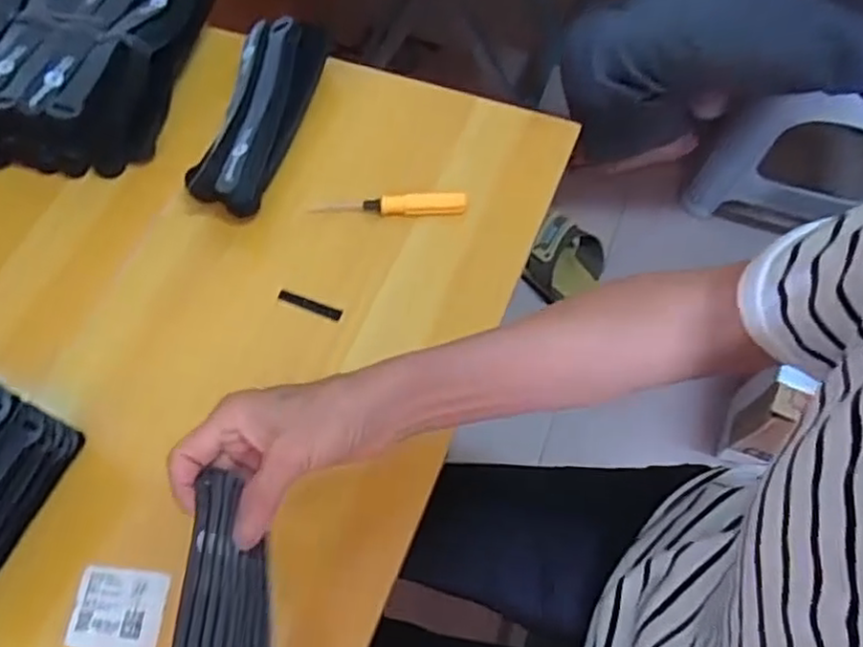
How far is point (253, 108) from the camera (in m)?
0.571
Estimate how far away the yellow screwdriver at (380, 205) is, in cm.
55.6
